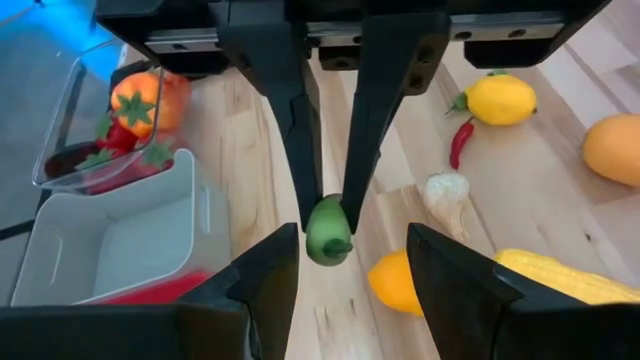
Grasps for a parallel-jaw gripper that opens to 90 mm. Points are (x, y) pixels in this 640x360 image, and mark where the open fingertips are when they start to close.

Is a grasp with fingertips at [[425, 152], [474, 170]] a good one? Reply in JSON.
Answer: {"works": false, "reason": "slips"}

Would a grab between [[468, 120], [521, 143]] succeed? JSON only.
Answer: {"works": false, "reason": "slips"}

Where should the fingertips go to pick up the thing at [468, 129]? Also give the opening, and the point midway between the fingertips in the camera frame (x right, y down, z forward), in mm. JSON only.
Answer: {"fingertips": [[447, 136], [474, 145]], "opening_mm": 29, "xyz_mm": [149, -46, 349]}

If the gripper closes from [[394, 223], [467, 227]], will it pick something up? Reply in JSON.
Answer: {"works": false, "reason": "slips"}

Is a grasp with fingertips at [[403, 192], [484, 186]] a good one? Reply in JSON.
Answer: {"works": true}

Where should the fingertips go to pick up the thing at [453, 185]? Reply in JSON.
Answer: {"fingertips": [[411, 199], [477, 209]]}

